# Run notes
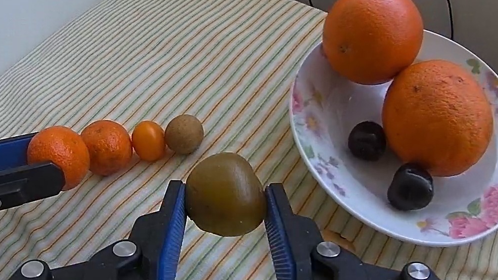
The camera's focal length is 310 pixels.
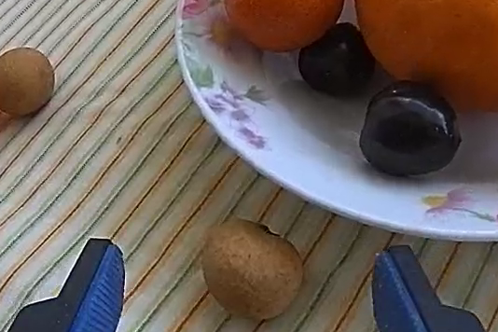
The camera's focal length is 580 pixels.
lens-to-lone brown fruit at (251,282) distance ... 13.6 cm
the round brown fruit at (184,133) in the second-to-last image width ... 2.7 cm
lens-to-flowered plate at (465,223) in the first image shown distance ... 11.7 cm
